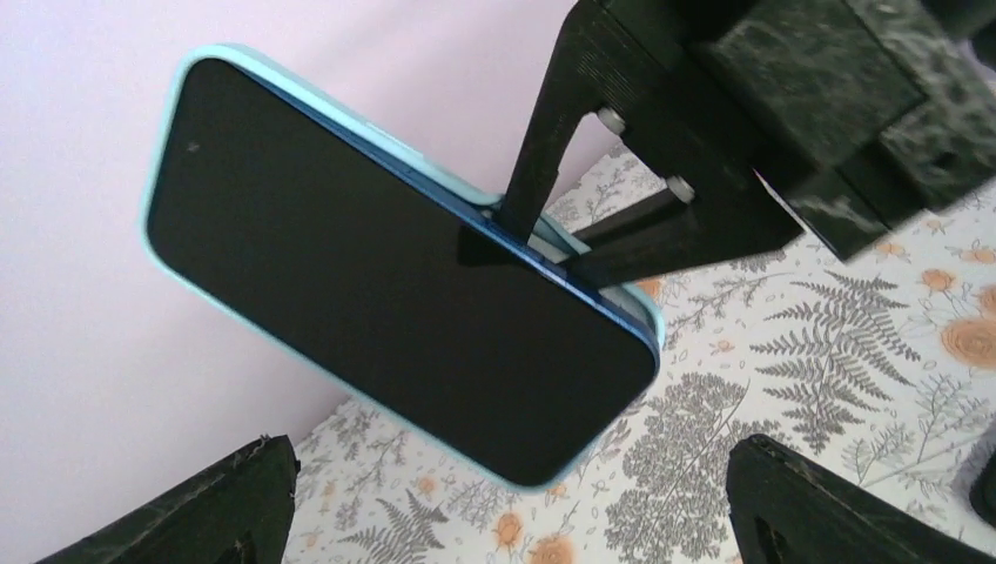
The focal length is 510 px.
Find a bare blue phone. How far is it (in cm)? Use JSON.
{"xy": [316, 228], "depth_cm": 14.1}
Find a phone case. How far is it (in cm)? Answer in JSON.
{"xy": [551, 237], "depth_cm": 14.3}
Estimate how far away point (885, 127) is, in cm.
7.3
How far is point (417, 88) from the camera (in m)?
0.43
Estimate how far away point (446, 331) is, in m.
0.15
